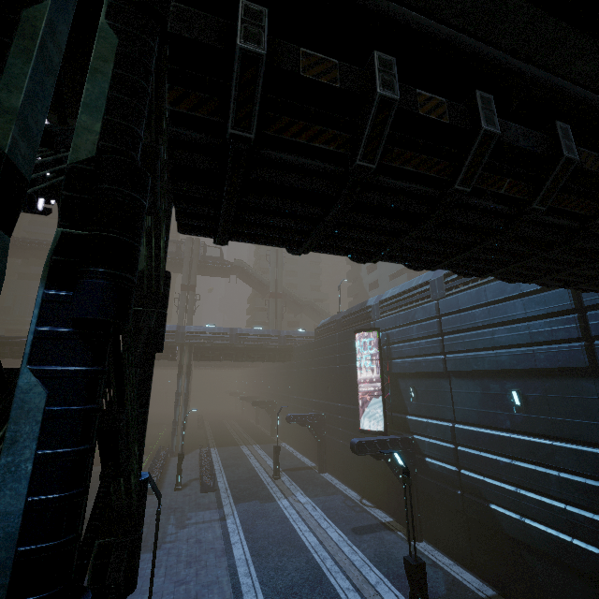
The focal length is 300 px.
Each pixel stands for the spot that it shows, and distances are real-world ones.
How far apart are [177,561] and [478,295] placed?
714 inches

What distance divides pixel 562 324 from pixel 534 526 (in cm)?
710

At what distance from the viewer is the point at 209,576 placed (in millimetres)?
12609

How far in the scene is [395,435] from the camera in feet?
54.3

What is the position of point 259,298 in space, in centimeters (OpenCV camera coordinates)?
(-845, -30, 6359)

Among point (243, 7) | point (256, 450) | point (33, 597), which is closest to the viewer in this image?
point (33, 597)

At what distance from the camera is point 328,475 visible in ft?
83.9

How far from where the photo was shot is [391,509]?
59.1 feet

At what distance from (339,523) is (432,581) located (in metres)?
5.99

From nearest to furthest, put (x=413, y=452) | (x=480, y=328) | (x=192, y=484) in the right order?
(x=480, y=328)
(x=413, y=452)
(x=192, y=484)

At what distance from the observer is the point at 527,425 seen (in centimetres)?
1112

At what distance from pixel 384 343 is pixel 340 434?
9767 millimetres

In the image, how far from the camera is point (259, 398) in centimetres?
5484

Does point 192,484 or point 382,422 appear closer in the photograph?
point 382,422

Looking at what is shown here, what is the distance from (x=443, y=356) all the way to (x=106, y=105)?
16.0 metres

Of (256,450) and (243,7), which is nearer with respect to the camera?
(243,7)

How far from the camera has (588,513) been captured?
913 centimetres

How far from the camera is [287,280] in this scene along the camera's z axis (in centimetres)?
6825

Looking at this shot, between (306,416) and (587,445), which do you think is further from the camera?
(306,416)

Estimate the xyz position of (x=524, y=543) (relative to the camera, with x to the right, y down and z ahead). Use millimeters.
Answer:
(8097, 8770, 10773)

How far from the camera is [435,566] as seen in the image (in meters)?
13.2

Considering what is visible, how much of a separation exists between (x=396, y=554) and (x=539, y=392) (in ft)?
33.2

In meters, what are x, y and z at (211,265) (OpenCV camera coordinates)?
(-14.82, -5.79, 50.72)
